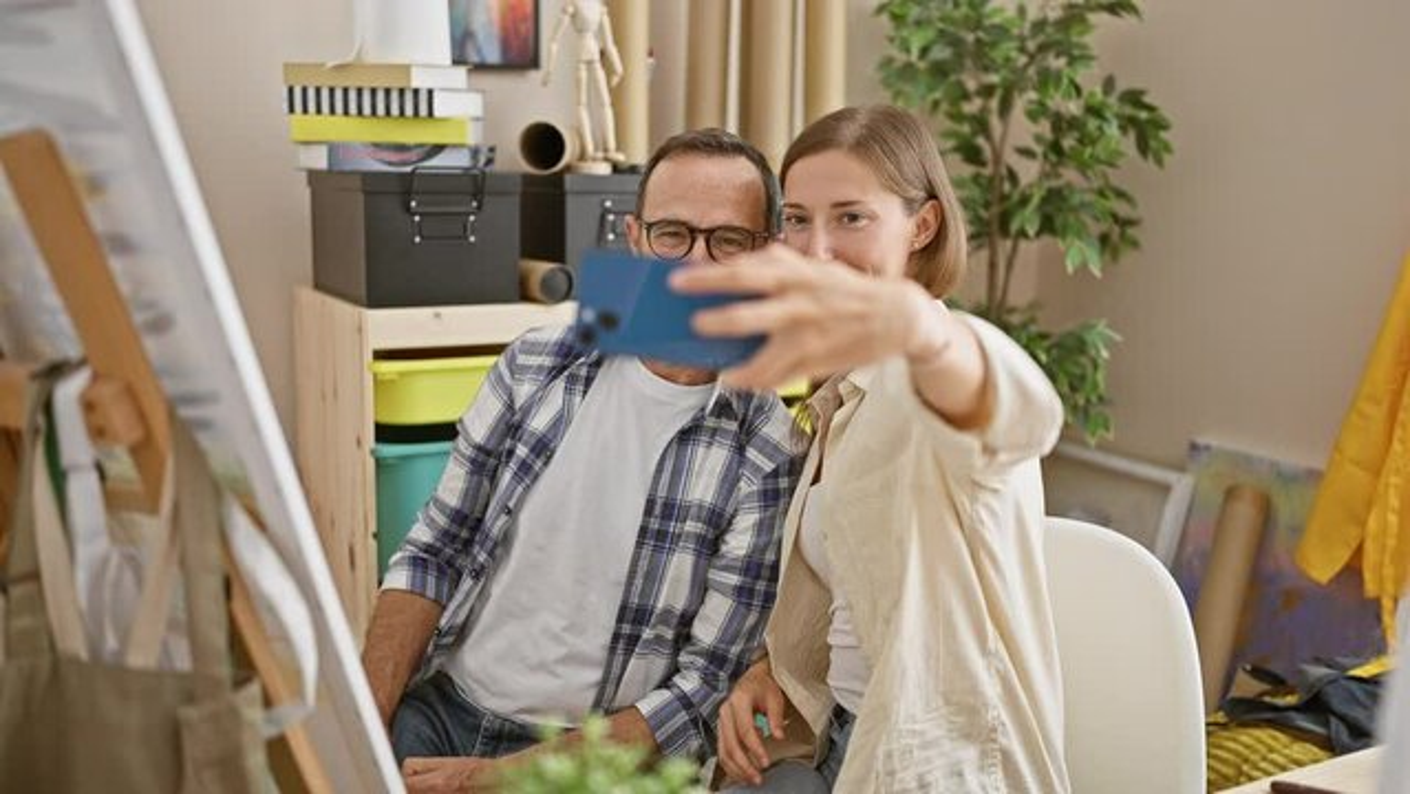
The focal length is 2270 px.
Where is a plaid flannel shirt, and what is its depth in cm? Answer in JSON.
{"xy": [674, 541], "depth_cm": 263.6}
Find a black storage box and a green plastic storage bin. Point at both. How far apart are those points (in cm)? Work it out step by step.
Black storage box: at (415, 237), depth ≈ 353.1 cm
Green plastic storage bin: at (404, 490), depth ≈ 357.2 cm
Gap in the image plane ≈ 39.8 cm
Depth gap = 357.2 - 353.1 = 4.1 cm
Distance = √(gap in the image plane² + depth gap²) = √(39.8² + 4.1²) = 40.0 cm
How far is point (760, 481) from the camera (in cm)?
262.9
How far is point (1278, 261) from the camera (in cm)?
393.5
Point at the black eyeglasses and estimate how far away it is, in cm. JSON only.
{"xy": [685, 239], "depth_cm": 262.4}
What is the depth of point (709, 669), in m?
2.596
